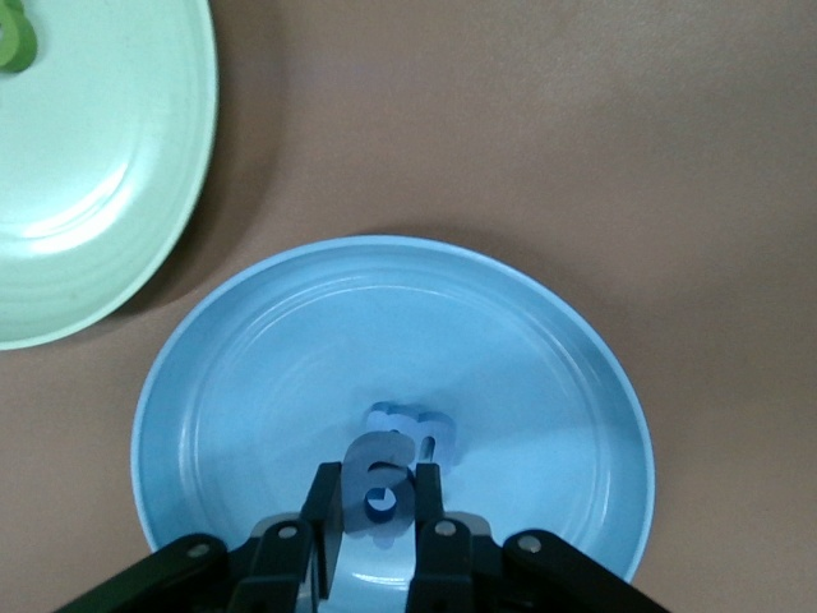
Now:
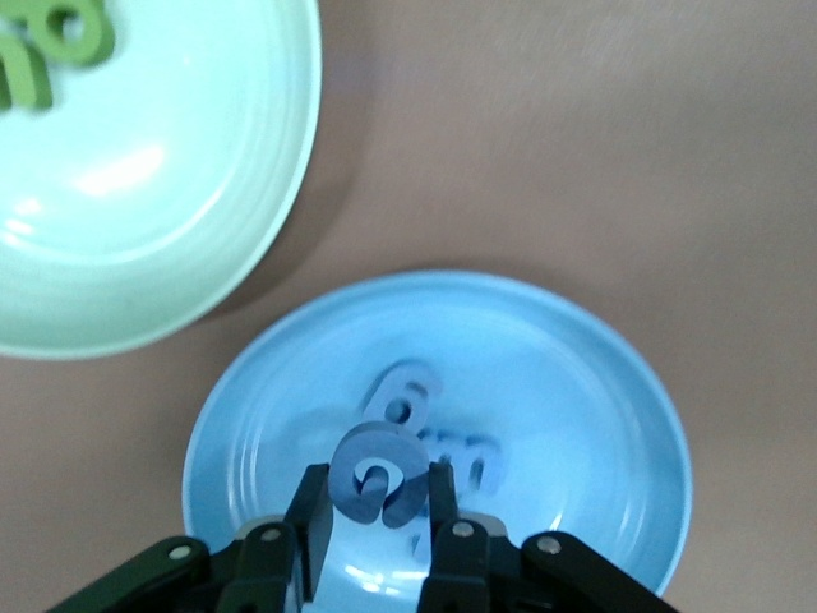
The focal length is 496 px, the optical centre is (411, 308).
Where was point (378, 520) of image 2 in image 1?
hidden
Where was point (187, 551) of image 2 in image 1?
on the gripper
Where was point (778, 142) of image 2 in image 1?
[721, 59]
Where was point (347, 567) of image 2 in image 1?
hidden
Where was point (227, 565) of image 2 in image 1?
on the gripper
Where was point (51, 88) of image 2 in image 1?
out of view
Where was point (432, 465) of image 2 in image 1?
on the gripper
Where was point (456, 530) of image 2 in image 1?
on the gripper
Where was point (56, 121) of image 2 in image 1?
out of view
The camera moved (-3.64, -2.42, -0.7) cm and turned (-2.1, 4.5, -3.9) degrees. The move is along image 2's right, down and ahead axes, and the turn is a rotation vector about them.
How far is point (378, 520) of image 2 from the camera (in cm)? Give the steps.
Same point in image 1: hidden, so can't triangulate
Depth ≈ 21.6 cm
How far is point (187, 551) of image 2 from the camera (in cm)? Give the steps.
Same point in image 1: it moves with the camera, so can't triangulate
Depth ≈ 10.7 cm
